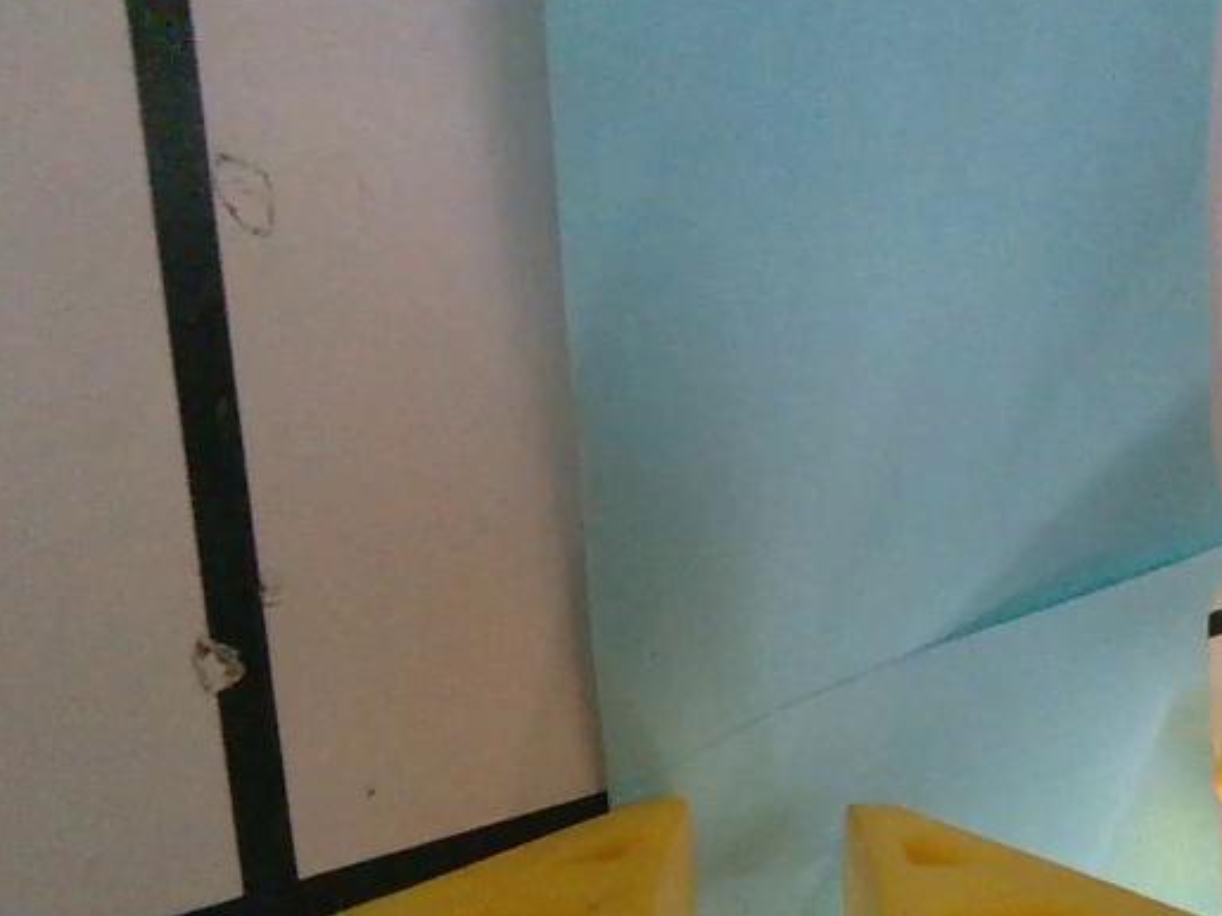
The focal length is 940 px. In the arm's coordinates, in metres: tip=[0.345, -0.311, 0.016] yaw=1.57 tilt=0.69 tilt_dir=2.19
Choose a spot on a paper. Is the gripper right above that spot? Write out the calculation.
Paper: pixel (872, 359)
Going straight down, the gripper lands at: (735, 829)
Error right in the image ≈ 0.017 m
Error up in the image ≈ 0.049 m
Image right, in the arm's axes = (cos(yaw), sin(yaw)) = (cos(1.57), sin(1.57)) = (0.001, 1.000)
Image up, in the arm's axes = (-sin(yaw), cos(yaw)) = (-1.000, 0.001)
Move = error right · image right + error up · image up = 0.017 · (0.001, 1.000) + 0.049 · (-1.000, 0.001) = (-0.049, 0.017) m
New position = tip + move = (0.345, -0.311) + (-0.049, 0.017) = (0.296, -0.294) m
Distance to move = √((-0.049)² + 0.017²) = 0.052 m
Lined up (within 0.02 m)? 0.052 ≥ 0.02, so no
